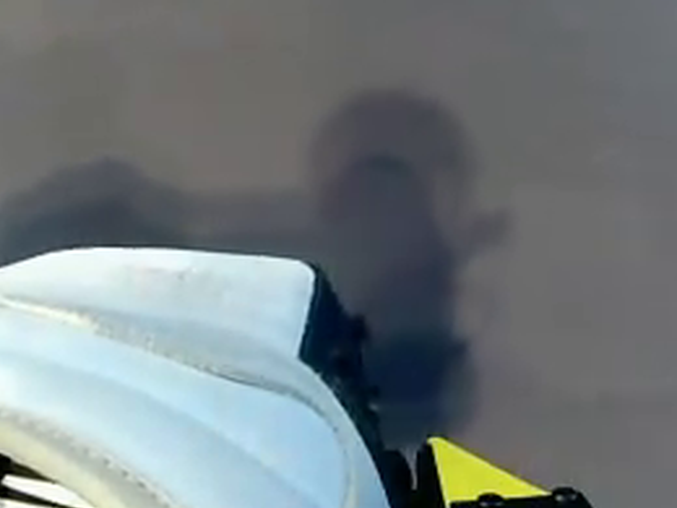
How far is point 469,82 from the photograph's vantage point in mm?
331

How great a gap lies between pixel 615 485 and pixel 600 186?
22.2 centimetres

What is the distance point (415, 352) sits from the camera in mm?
347

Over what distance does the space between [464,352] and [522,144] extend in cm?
13.9

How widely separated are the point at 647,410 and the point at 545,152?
7.91 inches

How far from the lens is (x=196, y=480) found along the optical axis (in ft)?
0.22

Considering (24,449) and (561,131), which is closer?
(24,449)

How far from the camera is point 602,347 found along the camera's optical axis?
1.115 ft

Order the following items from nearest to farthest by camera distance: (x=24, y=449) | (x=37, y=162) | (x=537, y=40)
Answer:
(x=24, y=449) → (x=537, y=40) → (x=37, y=162)

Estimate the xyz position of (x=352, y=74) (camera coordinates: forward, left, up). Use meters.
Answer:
(0.335, -0.008, 0.113)

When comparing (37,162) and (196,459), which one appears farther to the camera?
(37,162)

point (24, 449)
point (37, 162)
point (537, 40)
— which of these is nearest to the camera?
point (24, 449)

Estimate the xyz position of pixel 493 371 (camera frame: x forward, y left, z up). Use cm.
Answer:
(34.5, -10.0, -7.8)

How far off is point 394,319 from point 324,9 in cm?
20.5

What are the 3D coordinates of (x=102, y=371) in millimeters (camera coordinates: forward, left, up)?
(77, 36, -18)

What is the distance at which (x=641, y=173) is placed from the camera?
0.33 meters

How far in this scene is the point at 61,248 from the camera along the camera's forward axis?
0.35m

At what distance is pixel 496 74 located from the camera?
330 millimetres

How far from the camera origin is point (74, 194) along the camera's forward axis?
352mm

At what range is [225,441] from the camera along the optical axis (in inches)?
2.89

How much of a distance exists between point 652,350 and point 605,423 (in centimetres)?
6.1

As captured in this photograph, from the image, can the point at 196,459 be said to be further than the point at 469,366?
No

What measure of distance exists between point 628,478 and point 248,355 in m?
0.38
